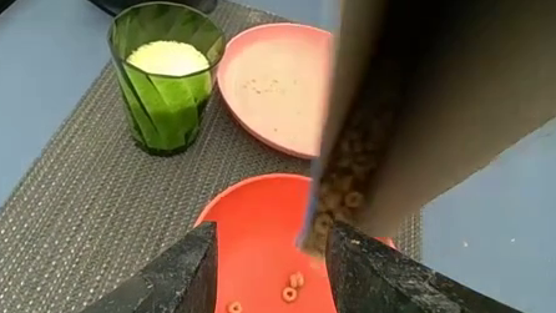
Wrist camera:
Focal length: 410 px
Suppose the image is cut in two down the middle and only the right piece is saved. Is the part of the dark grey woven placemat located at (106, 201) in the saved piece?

no

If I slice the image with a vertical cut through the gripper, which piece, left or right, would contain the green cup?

left

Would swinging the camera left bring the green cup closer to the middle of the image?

yes

